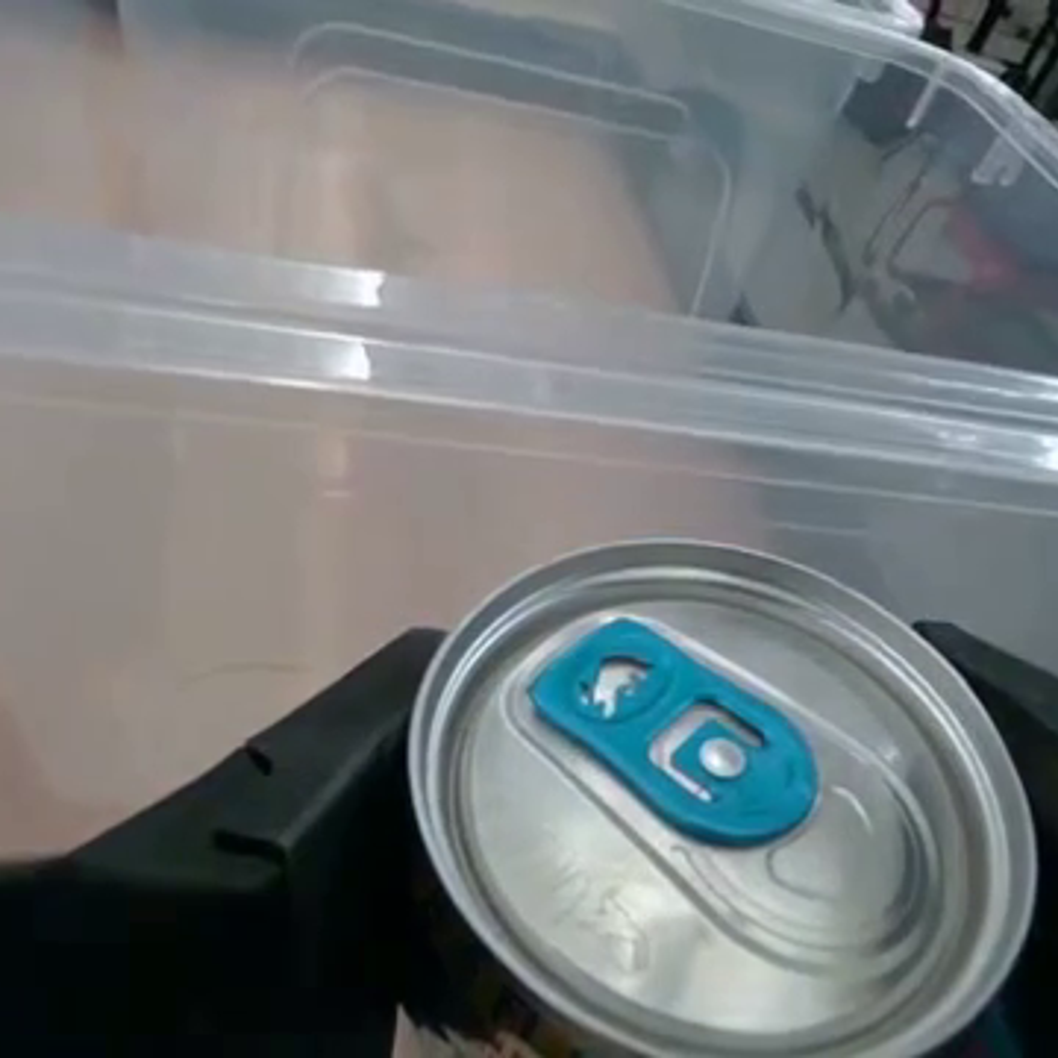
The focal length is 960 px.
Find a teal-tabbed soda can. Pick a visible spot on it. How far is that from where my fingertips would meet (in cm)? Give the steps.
Where the fingertips would meet: at (677, 696), depth ≈ 10.9 cm
Teal-tabbed soda can: at (715, 794), depth ≈ 8.2 cm
Ahead = object depth − fingertip depth = 8.2 − 10.9 = -2.7 cm
Right of the fingertips ≈ 0.1 cm
Down from the fingertips ≈ 0.4 cm
Total distance = √(ahead² + right² + down²) = √((-2.7)² + 0.1² + 0.4²) = 2.7 cm
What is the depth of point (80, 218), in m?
0.35
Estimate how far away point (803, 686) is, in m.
0.09
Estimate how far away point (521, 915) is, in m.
0.07
